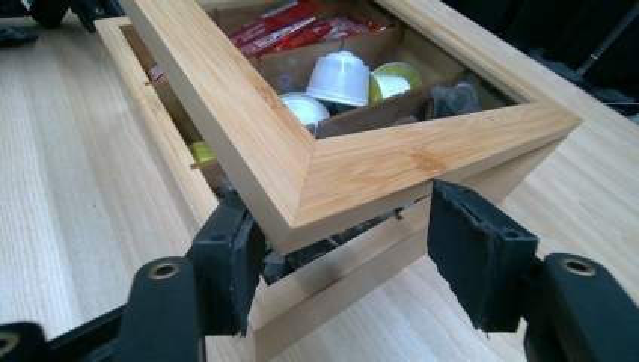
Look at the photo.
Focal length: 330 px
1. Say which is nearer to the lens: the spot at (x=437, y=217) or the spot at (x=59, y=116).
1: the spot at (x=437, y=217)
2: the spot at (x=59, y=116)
1
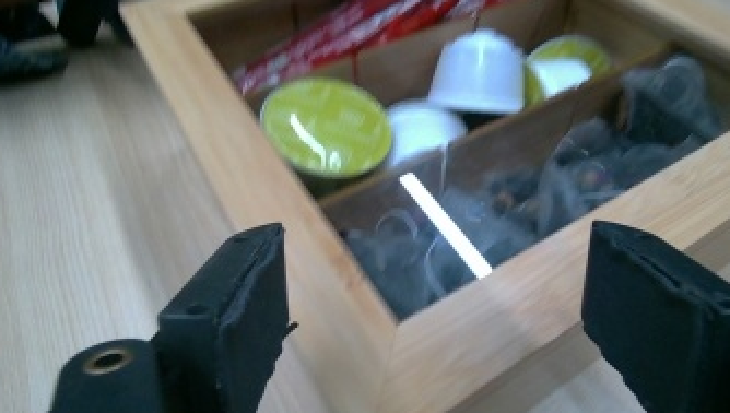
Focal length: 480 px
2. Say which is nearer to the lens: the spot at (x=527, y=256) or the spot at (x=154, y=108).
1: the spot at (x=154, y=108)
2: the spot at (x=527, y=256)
2
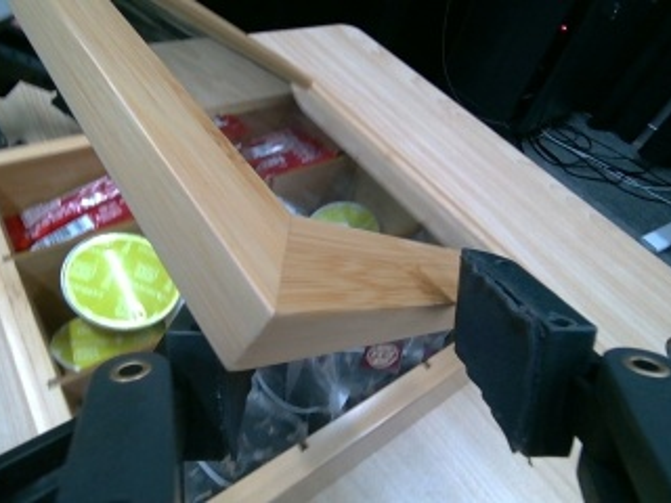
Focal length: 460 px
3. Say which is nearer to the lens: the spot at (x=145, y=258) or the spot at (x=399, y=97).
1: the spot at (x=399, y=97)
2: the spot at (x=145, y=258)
2
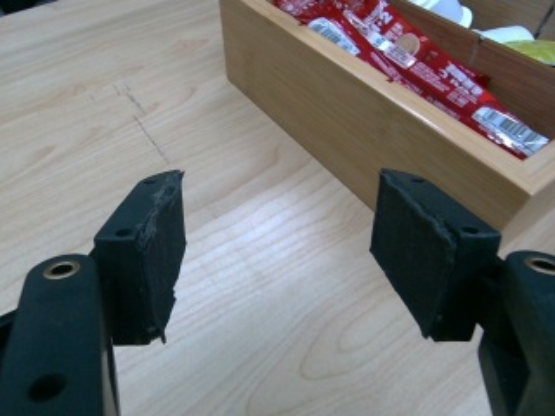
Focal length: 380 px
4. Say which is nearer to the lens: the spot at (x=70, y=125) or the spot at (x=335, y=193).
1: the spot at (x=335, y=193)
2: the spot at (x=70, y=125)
1
